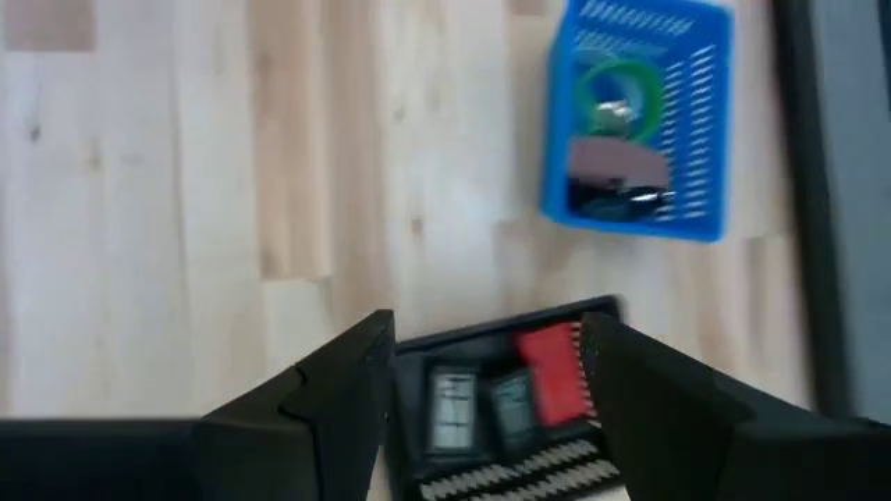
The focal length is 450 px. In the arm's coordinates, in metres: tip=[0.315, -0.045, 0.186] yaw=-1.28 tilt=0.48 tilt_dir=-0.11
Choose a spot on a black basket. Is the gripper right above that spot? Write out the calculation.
Black basket: at (567, 471)
Going straight down, the gripper lands at: (404, 304)
Error right in the image ≈ 0.099 m
Error up in the image ≈ -0.102 m
Image right, in the arm's axes = (cos(yaw), sin(yaw)) = (cos(-1.28), sin(-1.28)) = (0.287, -0.958)
Image up, in the arm's axes = (-sin(yaw), cos(yaw)) = (0.958, 0.287)
Move = error right × image right + error up × image up = 0.099 × (0.287, -0.958) + (-0.102) × (0.958, 0.287) = (-0.069, -0.124) m
Target = tip + move = (0.315, -0.045) + (-0.069, -0.124) = (0.246, -0.169) m
Length of the move = √((-0.069)² + (-0.124)²) = 0.142 m
Lined up (within 0.02 m)? 0.142 ≥ 0.02, so no
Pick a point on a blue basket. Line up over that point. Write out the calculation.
Blue basket: at (673, 34)
Going straight down, the gripper lands at: (404, 304)
Error right in the image ≈ 0.177 m
Error up in the image ≈ 0.184 m
Image right, in the arm's axes = (cos(yaw), sin(yaw)) = (cos(-1.28), sin(-1.28)) = (0.287, -0.958)
Image up, in the arm's axes = (-sin(yaw), cos(yaw)) = (0.958, 0.287)
Move = error right × image right + error up × image up = 0.177 × (0.287, -0.958) + 0.184 × (0.958, 0.287) = (0.227, -0.117) m
Target = tip + move = (0.315, -0.045) + (0.227, -0.117) = (0.542, -0.162) m
Length of the move = √(0.227² + (-0.117)²) = 0.255 m
Lined up to begin with (within 0.02 m)? 0.255 ≥ 0.02, so no
